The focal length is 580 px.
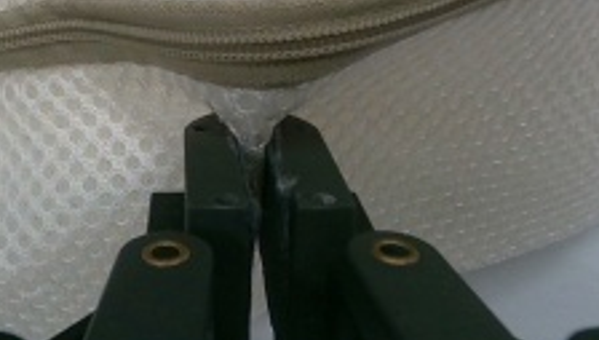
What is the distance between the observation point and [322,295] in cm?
8.1

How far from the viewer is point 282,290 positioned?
0.084m

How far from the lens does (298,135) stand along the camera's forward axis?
0.098m

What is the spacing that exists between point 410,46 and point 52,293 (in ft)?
0.270

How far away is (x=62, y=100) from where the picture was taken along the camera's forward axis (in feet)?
0.340

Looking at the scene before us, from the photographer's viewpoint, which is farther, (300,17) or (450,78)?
(450,78)

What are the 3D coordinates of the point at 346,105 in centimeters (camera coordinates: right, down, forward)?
(0.9, -1.3, 11.7)

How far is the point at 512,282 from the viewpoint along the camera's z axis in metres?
0.150

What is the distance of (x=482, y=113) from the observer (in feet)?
0.419

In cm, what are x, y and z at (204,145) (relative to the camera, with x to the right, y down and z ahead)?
(-1.5, -0.4, 9.3)

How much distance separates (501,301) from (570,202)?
29 millimetres

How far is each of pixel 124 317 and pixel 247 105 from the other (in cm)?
5.3

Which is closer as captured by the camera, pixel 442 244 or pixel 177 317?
pixel 177 317

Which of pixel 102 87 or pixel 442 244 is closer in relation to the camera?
pixel 102 87

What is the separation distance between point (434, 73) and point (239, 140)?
0.137 feet

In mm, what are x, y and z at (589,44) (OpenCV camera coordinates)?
(59, -26, 129)

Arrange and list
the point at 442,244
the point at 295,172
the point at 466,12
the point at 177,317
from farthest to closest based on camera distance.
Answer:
1. the point at 442,244
2. the point at 466,12
3. the point at 295,172
4. the point at 177,317

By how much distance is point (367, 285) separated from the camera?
68mm

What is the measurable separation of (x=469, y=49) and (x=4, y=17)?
0.296ft

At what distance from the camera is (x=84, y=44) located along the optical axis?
103 mm

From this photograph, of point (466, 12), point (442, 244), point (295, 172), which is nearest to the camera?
point (295, 172)

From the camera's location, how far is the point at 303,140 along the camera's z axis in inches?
3.76
